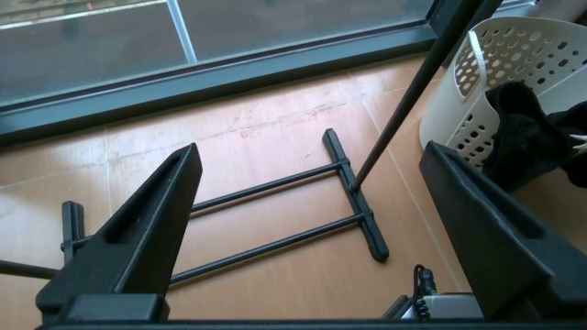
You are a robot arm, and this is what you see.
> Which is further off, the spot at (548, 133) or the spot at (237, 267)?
The spot at (237, 267)
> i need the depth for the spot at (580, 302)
8.1 cm
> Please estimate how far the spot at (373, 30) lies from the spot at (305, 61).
9.4 cm
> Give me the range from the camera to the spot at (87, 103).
30.3 cm
